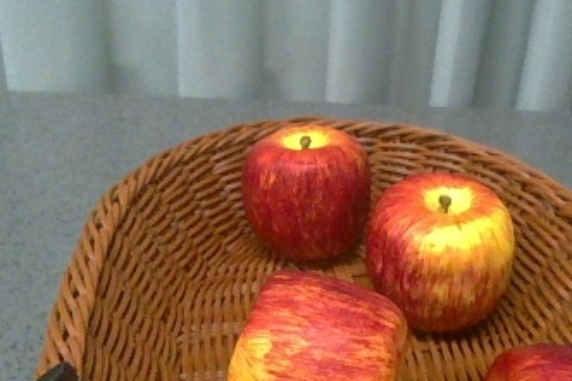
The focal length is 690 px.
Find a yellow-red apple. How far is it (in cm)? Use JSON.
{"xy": [441, 242], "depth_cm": 29.8}
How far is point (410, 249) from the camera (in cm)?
30.2
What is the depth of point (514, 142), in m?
0.590
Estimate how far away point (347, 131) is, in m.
0.417
